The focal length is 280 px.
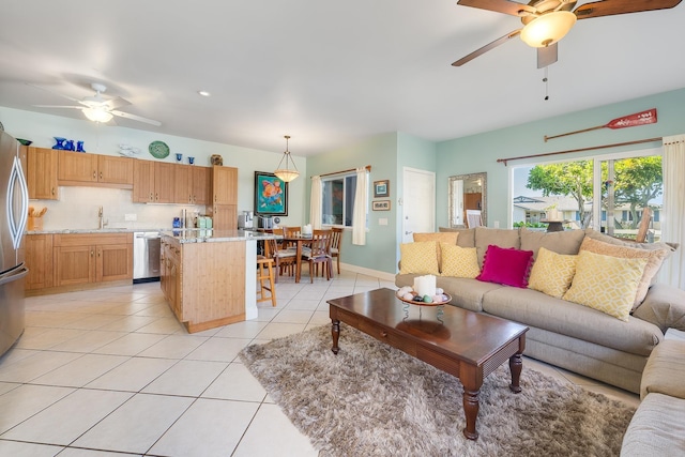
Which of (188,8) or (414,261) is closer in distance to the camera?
(188,8)

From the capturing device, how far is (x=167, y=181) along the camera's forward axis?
4930 mm

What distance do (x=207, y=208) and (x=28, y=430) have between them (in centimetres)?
448

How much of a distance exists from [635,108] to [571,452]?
13.9ft

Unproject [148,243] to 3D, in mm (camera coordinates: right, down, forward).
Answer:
(-3174, 245, 4531)

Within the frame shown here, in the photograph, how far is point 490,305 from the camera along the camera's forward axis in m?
2.42

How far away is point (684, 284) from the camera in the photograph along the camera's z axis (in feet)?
10.4

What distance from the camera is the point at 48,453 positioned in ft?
4.27

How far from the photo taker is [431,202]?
5.56m

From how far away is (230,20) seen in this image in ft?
7.09

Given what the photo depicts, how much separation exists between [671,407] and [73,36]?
175 inches

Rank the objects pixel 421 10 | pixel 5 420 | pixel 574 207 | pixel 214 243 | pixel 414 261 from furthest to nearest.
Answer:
pixel 574 207, pixel 414 261, pixel 214 243, pixel 421 10, pixel 5 420

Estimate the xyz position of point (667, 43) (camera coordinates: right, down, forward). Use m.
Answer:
(2.77, -1.58, 2.37)

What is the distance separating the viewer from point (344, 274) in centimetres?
538

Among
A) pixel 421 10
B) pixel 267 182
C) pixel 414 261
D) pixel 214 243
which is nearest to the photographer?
pixel 421 10

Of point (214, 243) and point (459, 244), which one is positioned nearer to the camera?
point (214, 243)

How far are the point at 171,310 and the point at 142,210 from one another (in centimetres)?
273

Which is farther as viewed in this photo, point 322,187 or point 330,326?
point 322,187

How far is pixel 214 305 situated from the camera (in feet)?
9.04

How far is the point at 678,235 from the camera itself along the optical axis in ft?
10.6

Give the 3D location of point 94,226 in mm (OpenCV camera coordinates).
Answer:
(-4073, -35, 4559)

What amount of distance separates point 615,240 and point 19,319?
5210 mm

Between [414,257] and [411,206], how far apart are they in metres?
2.12
